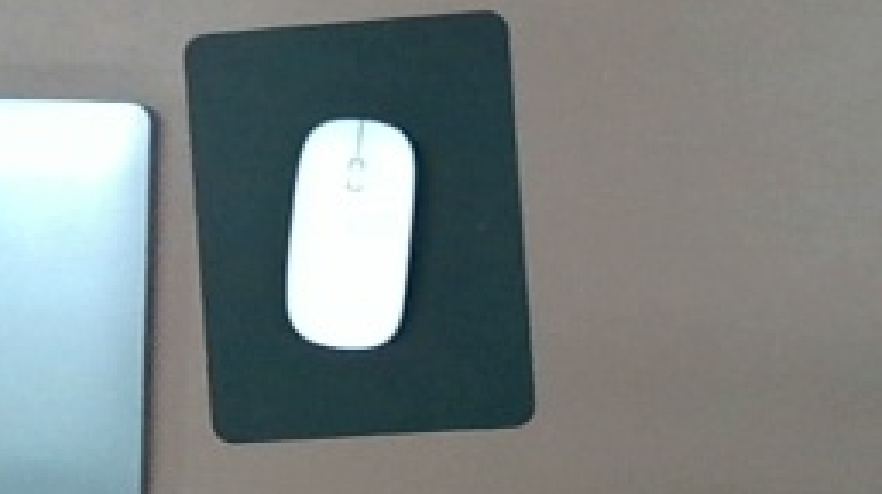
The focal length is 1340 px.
What would you say the width of the small glossy white oval mouse is, in cm? Round it.
6
How long is the small glossy white oval mouse in actual size, in cm? Round it.
11
How far from the camera would you say the small glossy white oval mouse is, in cm? Round it.
65
